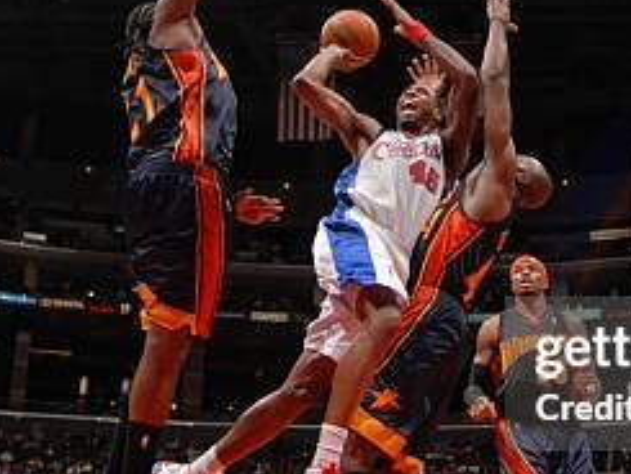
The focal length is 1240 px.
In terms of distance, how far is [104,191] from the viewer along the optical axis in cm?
3586

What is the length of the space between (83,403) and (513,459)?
1102 inches

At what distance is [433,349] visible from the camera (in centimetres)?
439

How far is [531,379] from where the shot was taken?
6490mm

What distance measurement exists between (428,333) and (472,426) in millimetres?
28788

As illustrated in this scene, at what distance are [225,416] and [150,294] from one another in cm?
2931

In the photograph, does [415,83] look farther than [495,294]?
No

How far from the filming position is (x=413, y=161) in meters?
4.35

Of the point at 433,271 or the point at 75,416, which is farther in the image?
the point at 75,416

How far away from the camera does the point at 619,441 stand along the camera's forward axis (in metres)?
28.0

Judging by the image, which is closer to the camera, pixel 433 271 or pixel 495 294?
pixel 433 271

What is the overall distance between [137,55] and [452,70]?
3.72ft

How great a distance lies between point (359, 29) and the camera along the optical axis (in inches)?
182

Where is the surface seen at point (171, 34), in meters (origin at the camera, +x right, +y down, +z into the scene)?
(-0.49, -0.69, 4.23)

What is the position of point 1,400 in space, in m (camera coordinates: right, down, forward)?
(-8.15, 4.24, 32.73)

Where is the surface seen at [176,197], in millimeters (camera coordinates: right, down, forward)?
(-452, -131, 4069)

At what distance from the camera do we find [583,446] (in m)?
6.60

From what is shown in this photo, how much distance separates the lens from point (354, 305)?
4120 mm

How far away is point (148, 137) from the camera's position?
13.7 feet

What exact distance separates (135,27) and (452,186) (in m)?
1.32

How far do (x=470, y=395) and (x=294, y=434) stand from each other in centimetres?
2673
